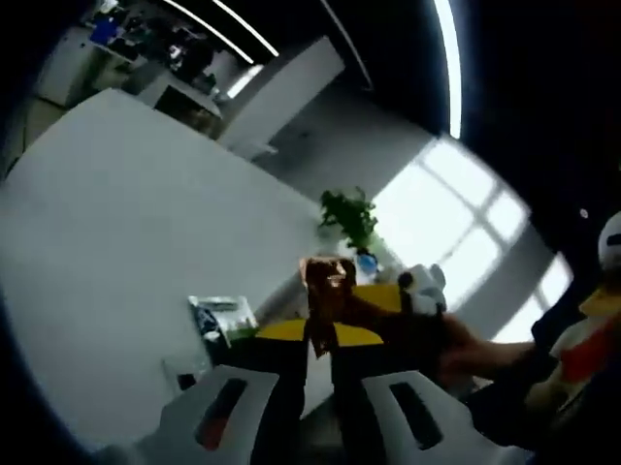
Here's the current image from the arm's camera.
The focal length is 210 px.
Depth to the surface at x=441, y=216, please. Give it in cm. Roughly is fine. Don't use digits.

two hundred twenty-one centimetres

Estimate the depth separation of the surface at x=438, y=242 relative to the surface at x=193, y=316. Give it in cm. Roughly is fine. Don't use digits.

one hundred ninety-four centimetres

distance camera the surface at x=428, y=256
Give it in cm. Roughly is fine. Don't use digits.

two hundred twenty-two centimetres

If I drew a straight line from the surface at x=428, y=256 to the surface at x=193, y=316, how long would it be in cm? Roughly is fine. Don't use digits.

two hundred fifty-one centimetres

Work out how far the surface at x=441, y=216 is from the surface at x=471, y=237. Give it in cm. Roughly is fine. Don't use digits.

forty-eight centimetres

